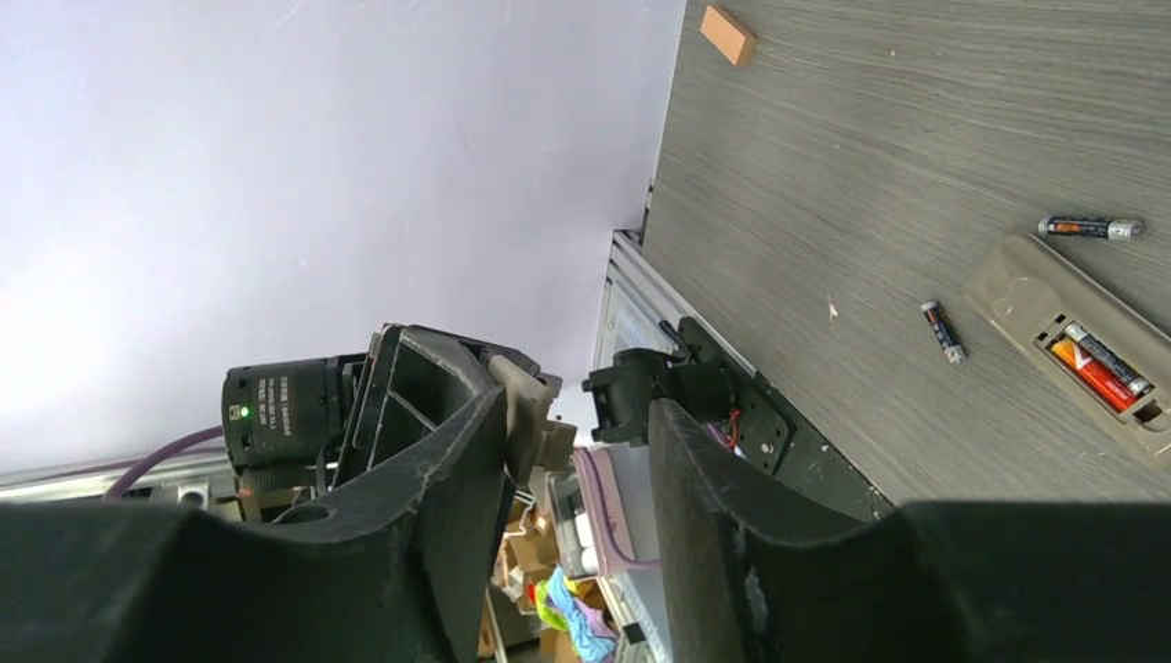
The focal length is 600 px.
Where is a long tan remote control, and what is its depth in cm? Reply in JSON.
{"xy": [1017, 285], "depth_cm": 32.4}
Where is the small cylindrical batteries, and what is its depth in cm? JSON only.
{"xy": [945, 332], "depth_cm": 38.1}
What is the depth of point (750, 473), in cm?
9.1
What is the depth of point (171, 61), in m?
0.551
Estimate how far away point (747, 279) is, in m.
0.577
